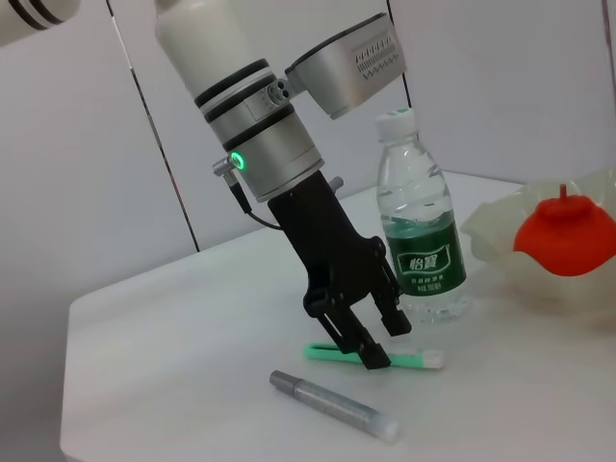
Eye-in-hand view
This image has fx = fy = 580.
How do the spot at 348,347 and the spot at 29,353 compare, which is closer to the camera?
It's the spot at 348,347.
